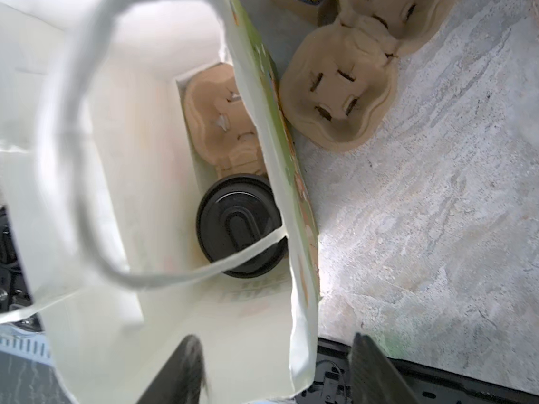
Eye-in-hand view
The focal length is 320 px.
Check whether the lid at [238, 216] lies right of the TCP. (Y/N)
Answer: N
What is the distance between the camera and the lid at [238, 216]?
Answer: 29.1 centimetres
